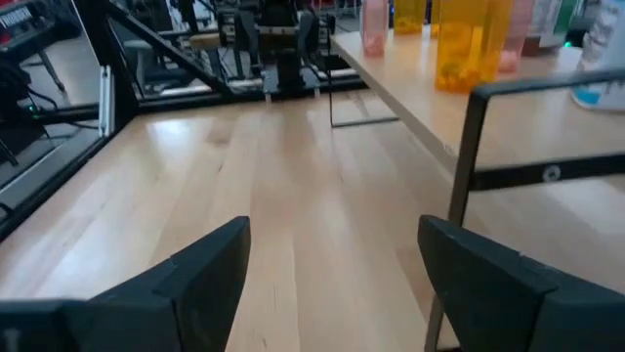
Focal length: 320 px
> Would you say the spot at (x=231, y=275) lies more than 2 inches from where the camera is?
yes
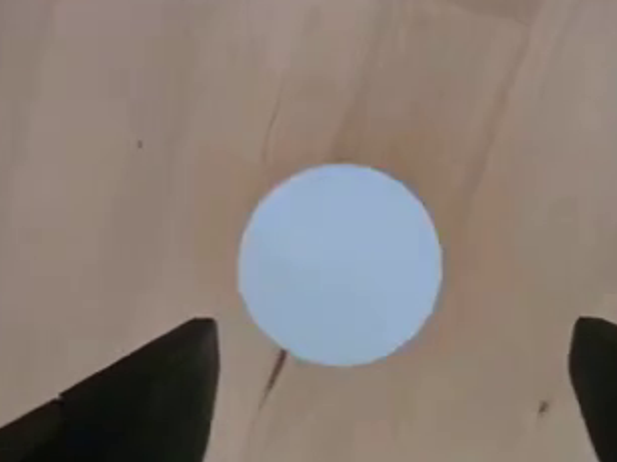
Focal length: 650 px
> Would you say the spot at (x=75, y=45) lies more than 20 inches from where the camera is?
no
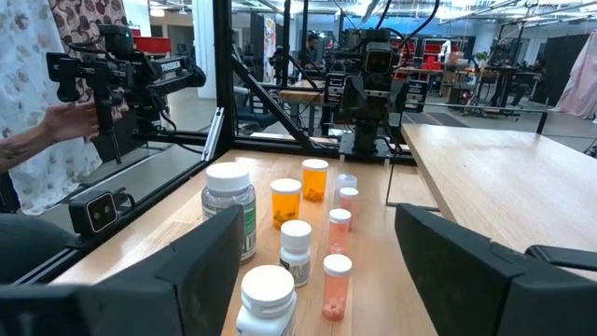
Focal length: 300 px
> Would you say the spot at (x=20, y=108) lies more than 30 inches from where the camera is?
yes
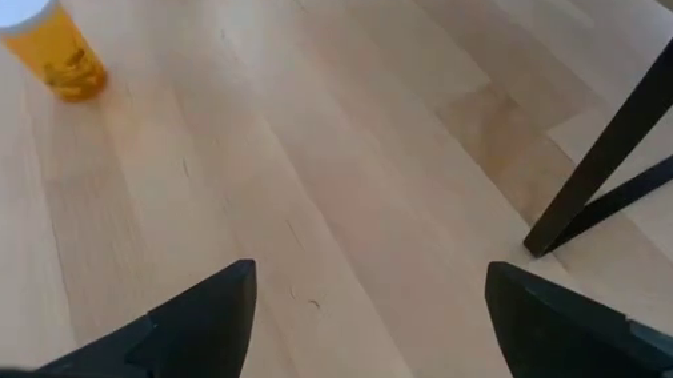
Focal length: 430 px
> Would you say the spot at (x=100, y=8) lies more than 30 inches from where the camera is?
no
